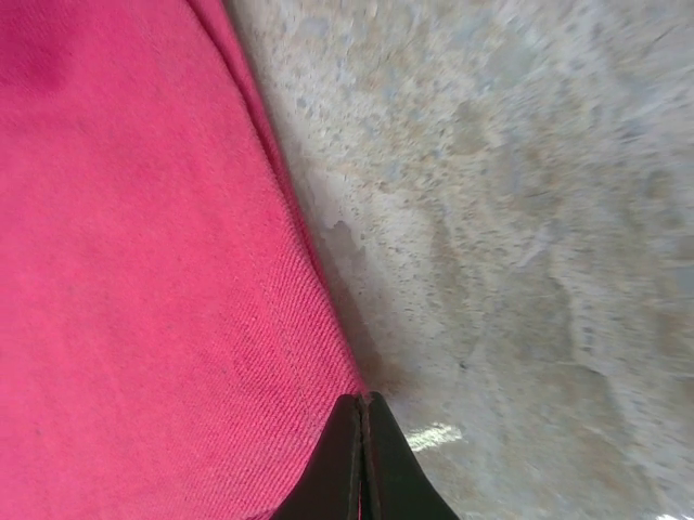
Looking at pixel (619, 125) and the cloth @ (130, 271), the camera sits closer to pixel (619, 125).
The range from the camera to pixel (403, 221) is 10.6 centimeters.
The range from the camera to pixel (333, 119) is 11.2 centimeters.
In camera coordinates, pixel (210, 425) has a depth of 13.5 centimeters.
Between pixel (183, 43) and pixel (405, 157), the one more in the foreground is pixel (405, 157).
